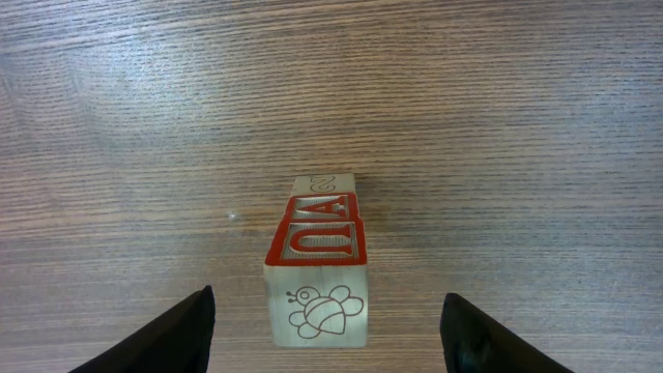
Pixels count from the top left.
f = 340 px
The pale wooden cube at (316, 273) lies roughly 1.0 centimetres from the fingertips.
